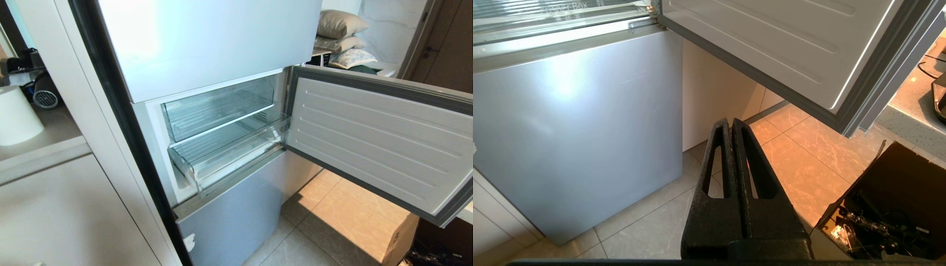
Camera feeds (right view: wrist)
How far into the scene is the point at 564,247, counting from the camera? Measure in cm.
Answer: 96.6
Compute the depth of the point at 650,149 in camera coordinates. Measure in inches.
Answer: 37.0
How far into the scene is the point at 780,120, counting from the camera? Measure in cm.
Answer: 160.0
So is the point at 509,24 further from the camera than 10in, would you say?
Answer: yes
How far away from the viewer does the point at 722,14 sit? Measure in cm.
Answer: 50.4
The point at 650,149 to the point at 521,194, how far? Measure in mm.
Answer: 420
